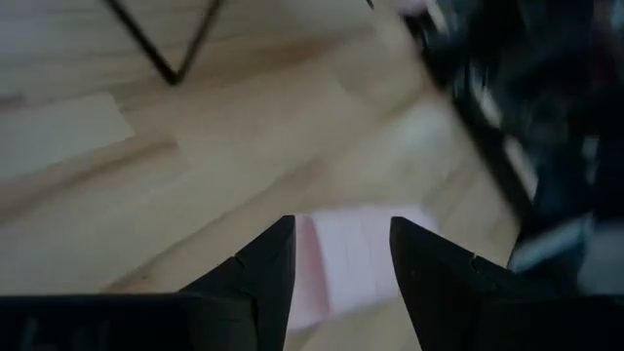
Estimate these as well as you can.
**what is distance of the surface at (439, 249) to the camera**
7.9 cm

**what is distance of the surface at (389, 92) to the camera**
50.5 cm

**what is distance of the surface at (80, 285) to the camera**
21.6 cm

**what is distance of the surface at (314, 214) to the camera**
34.8 cm

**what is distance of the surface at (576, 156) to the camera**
54.4 cm

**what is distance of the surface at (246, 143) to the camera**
32.4 cm

